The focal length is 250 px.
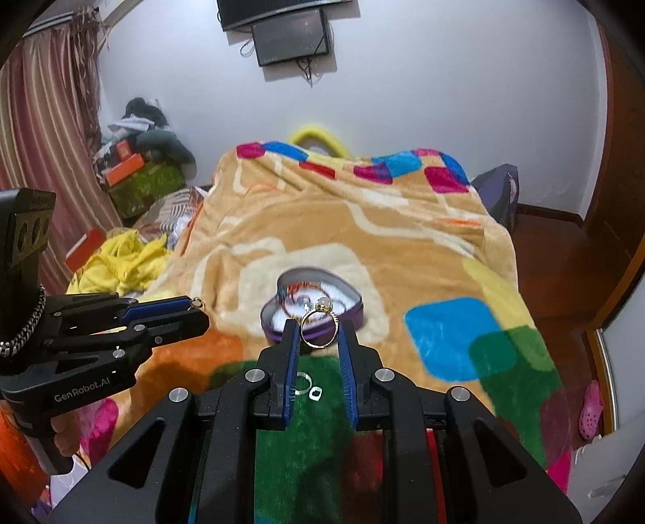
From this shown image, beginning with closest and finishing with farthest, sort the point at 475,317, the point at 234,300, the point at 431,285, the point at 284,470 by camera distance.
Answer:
the point at 284,470 → the point at 475,317 → the point at 431,285 → the point at 234,300

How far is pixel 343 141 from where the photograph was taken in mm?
1301

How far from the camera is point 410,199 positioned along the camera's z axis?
1.881ft

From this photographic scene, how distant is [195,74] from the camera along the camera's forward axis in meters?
1.099

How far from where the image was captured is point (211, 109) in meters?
1.274

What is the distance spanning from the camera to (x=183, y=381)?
0.628 ft

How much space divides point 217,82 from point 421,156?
1.322 m

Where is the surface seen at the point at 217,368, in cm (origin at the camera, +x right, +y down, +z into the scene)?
(-9.6, 10.1, 21.9)

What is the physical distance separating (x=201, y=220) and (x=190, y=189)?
21.59 inches

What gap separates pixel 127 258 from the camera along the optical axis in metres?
0.582

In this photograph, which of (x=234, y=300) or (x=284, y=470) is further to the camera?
(x=234, y=300)

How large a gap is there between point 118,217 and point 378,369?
2.090 meters

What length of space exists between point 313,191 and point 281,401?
483mm

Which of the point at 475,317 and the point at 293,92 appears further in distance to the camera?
the point at 293,92

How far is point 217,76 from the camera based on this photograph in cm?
110.9

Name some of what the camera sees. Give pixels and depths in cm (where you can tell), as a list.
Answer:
- purple heart-shaped tin [312,306]
- patchwork fleece blanket [363,225]: 36.2 cm
- wall screen [290,36]

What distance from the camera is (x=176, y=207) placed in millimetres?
1003

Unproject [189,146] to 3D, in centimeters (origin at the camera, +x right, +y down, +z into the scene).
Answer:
(-89.3, -86.3, 148.0)
